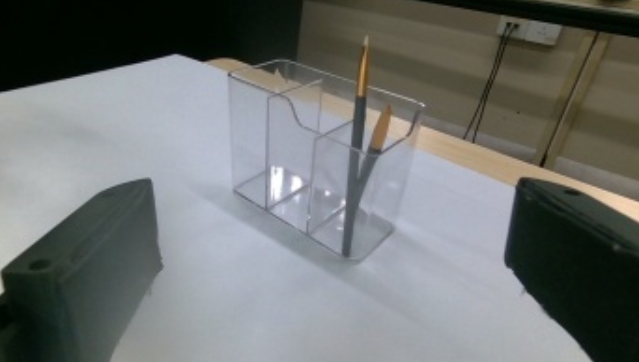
Guess how far the spot at (180, 159) is from the lens.
[A] 36.6cm
[B] 53.1cm
Answer: A
Is the spot at (595, 146) out past 200cm from the camera?
[A] Yes
[B] No
Answer: B
From the camera's point of view, is the spot at (380, 15) or the spot at (542, 357) farther away?
[A] the spot at (380, 15)
[B] the spot at (542, 357)
Answer: A
